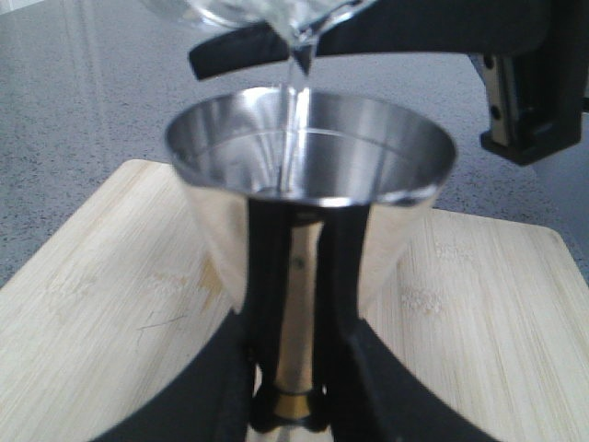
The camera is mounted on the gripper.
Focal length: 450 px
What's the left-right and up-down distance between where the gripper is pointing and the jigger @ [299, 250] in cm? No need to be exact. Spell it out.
Right by zero centimetres, up by five centimetres
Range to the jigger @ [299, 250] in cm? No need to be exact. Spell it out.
Six centimetres
